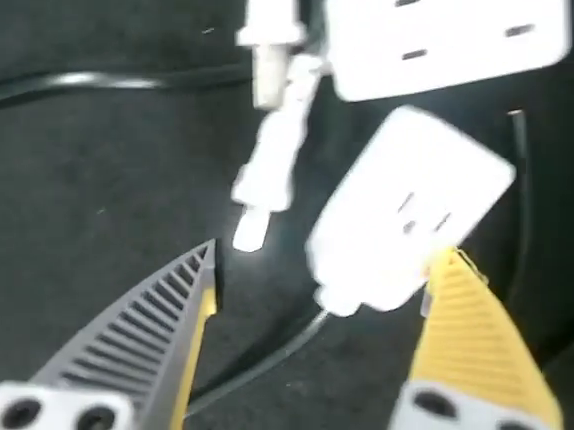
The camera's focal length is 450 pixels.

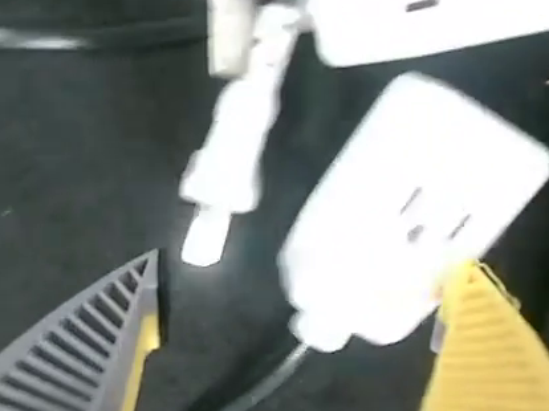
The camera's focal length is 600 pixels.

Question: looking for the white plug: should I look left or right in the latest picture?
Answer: right

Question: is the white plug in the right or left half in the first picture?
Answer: right

